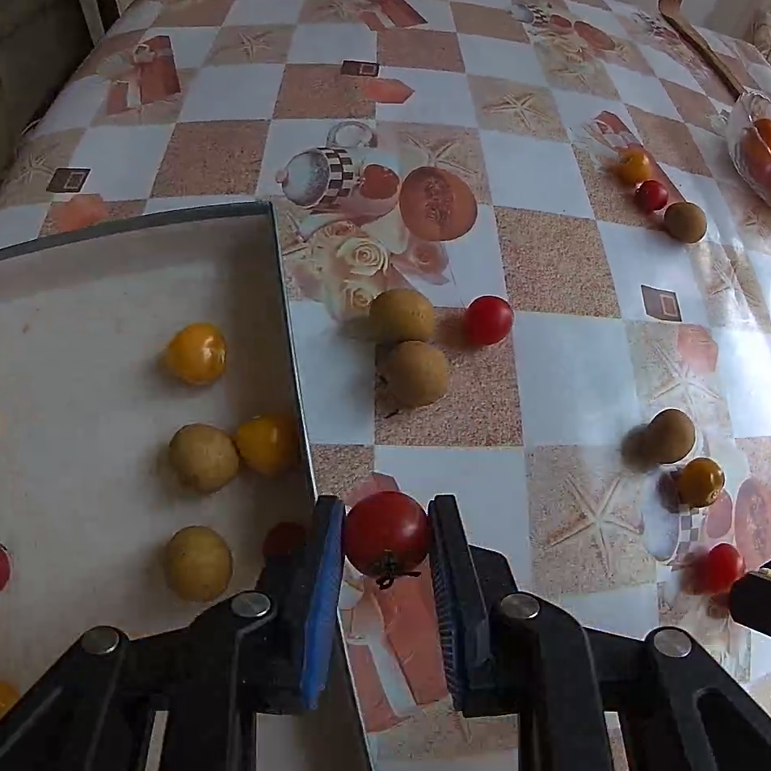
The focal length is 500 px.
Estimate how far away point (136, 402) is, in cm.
19.3
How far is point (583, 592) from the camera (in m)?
0.186
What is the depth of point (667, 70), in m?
0.352
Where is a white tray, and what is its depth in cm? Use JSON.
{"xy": [58, 284], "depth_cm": 20.5}
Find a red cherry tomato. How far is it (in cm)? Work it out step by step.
Position in the image: (387, 532)
Edges: (367, 496), (405, 575)
Size in pixels = sqrt((405 - 367)^2 + (575 - 496)^2) = 88 px
True size ≈ 2.0 cm
Depth = focal length * true size / size in pixels = 500 * 2.0 / 88 = 11.4 cm
